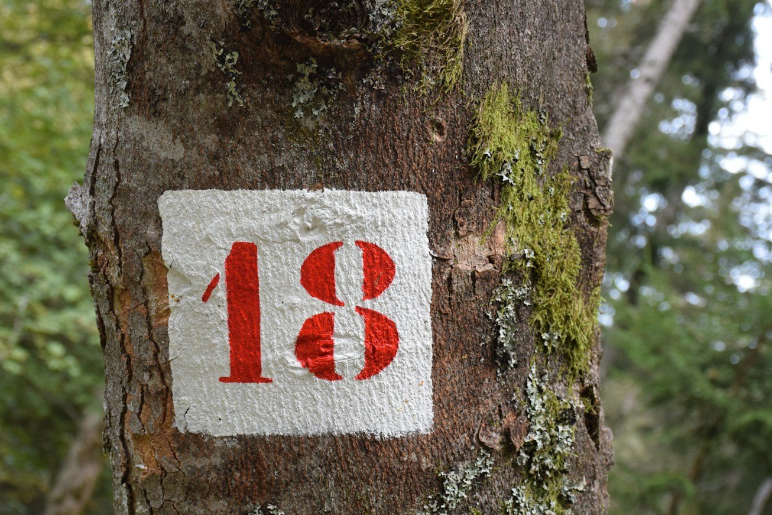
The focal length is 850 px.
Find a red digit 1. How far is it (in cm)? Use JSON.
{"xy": [242, 313], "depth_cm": 44.6}
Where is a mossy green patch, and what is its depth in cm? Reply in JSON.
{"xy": [535, 222], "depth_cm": 47.9}
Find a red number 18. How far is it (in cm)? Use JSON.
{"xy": [315, 324], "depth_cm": 44.2}
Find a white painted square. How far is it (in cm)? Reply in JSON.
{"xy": [292, 305], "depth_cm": 44.2}
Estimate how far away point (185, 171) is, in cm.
44.5
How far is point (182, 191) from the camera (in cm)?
44.6
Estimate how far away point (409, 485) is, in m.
0.438
